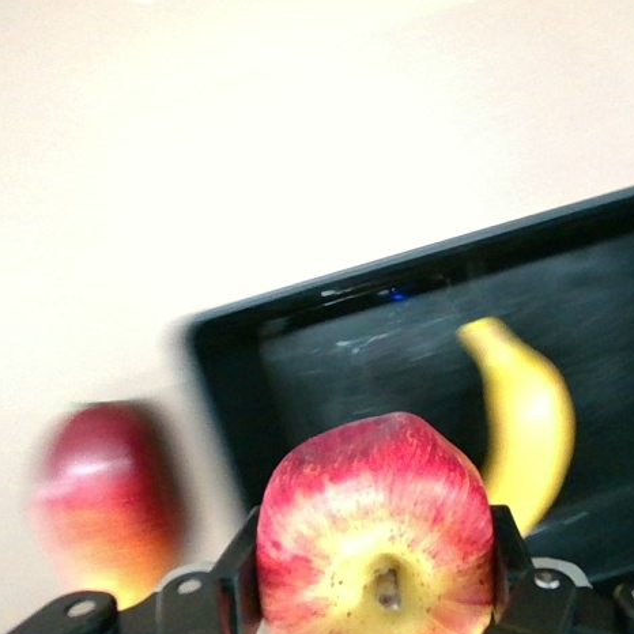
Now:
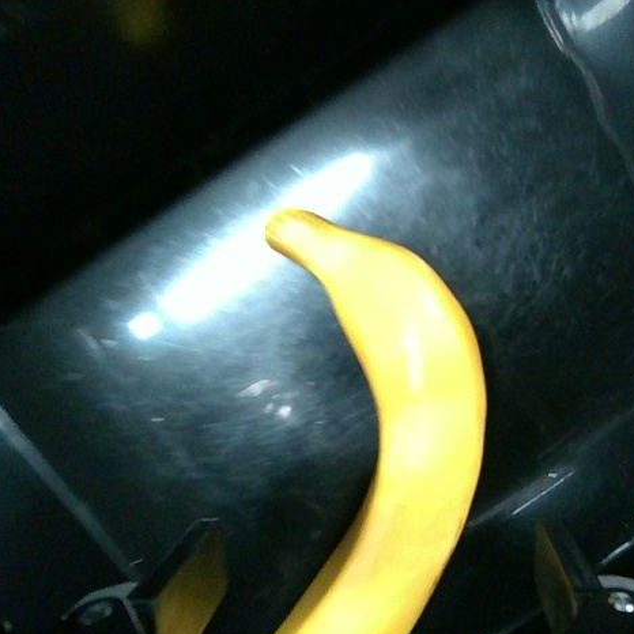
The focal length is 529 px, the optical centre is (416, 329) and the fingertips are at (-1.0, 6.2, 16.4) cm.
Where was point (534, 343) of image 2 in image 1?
[595, 434]
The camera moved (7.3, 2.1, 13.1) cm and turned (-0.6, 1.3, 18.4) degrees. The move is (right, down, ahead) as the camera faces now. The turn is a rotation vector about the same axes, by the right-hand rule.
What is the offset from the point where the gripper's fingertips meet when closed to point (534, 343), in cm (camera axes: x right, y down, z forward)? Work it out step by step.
Match in image 1: (595, 434)
Lens distortion: small
With the camera's turn undone = (595, 434) rotated by (0.6, -1.3, -18.4) degrees = (604, 368)
Parallax in x = 604 - 534 = 70 px
Pixels from centre = 604 - 416 = 188 px
Depth = (focal length * move right - pixels from centre * move ahead) / parallax = (529 * 7.3 - 188 * 13.1) / 70 = (3861.7 - 2462.8) / 70 = 1398.9 / 70 = 20.0 cm
Right of the camera = (x - centre x) * depth / focal length = (534 - 416) * 20.0 / 529 = 4.5 cm
Down from the camera = (y - centre y) * depth / focal length = (343 - 329) * 20.0 / 529 = 0.5 cm
Offset = (right, down, depth) - fingertips = (4.5, 0.5, 20.0) - (-1.0, 6.2, 16.4) = (5.5, -5.7, 3.6) cm
If I closed now, would that point be between the fingertips? no
